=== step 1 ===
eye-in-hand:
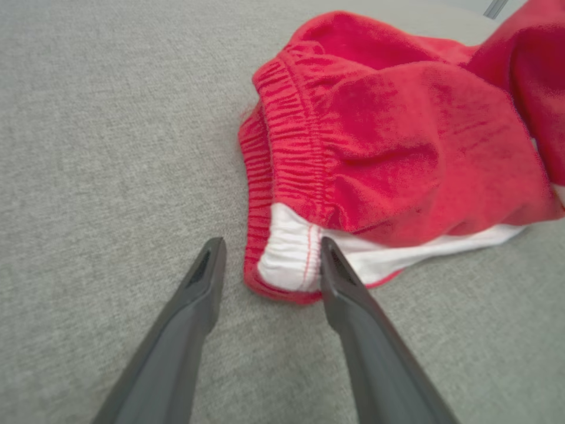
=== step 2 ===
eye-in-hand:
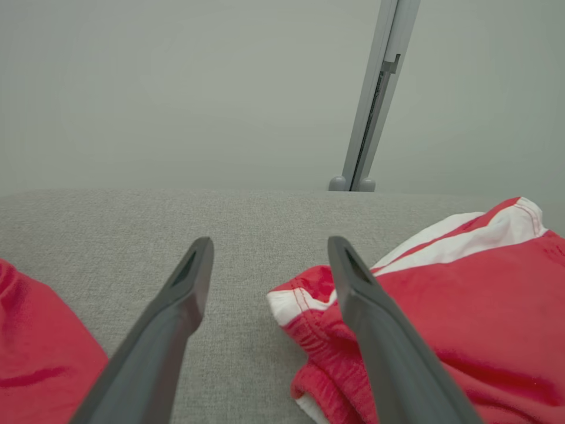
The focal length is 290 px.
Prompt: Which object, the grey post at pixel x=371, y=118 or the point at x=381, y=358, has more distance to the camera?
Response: The grey post at pixel x=371, y=118

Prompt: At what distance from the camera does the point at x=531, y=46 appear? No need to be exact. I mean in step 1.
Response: 102 millimetres

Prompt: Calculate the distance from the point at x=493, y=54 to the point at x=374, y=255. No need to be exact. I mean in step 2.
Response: 596 millimetres

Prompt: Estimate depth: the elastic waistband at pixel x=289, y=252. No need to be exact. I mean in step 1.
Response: 96 millimetres

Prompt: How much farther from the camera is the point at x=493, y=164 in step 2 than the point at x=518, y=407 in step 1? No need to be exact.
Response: 610 millimetres

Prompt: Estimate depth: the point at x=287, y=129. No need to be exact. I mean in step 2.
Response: 633 millimetres

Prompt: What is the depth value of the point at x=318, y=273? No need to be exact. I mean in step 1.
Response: 98 millimetres

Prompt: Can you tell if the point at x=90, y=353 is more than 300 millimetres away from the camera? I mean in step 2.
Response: No

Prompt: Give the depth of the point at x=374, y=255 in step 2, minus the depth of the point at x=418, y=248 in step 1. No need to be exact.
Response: 129 millimetres

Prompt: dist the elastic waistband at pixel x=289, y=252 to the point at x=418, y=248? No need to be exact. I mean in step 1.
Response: 61 millimetres

